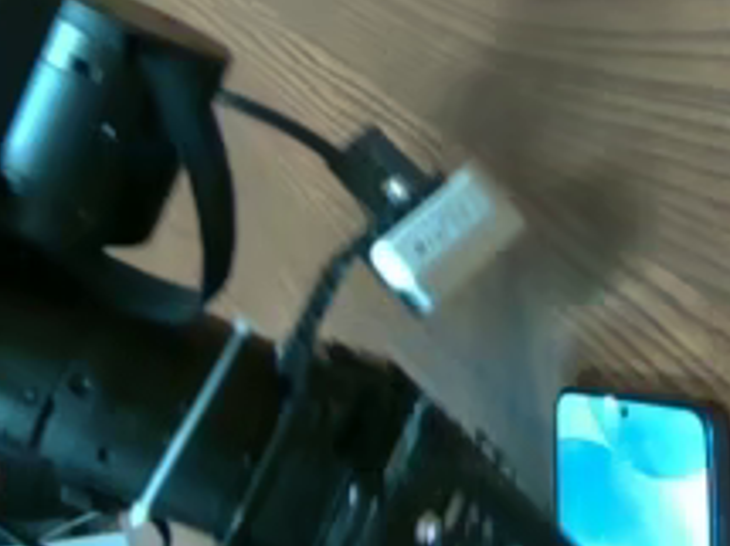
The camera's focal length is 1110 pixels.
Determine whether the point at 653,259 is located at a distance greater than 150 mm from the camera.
Yes.
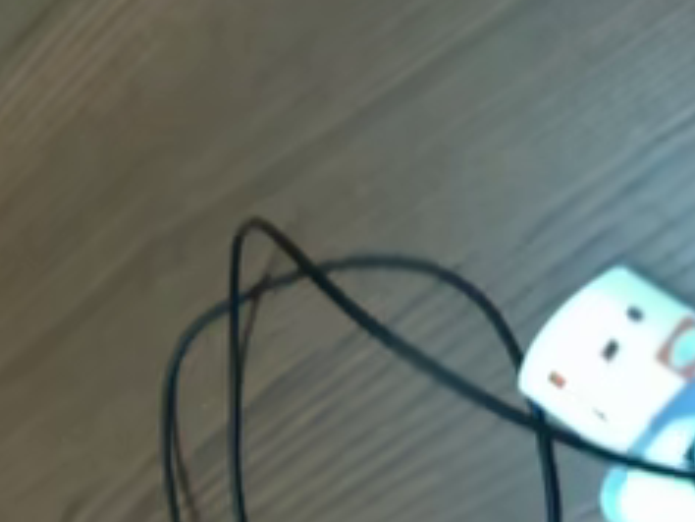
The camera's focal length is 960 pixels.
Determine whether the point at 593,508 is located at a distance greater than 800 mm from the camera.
No.
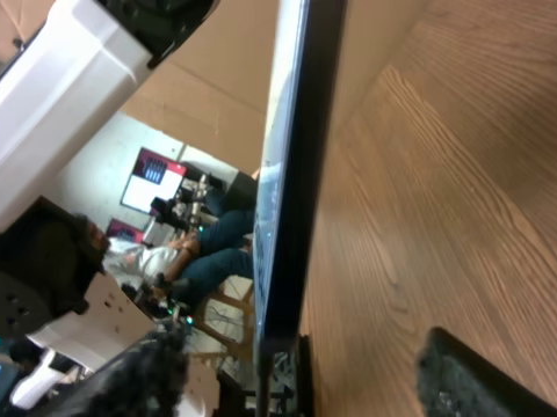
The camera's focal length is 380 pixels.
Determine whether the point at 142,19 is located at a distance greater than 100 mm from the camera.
Yes.
